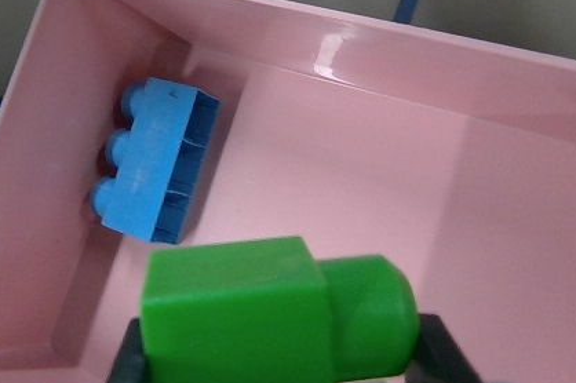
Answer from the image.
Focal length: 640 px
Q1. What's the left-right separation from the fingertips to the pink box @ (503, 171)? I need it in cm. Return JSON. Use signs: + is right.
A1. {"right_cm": 12.8}

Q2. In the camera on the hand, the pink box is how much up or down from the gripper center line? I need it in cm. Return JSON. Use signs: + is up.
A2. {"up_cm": 1.0}

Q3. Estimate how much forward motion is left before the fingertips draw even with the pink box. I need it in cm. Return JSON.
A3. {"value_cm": 17.7}

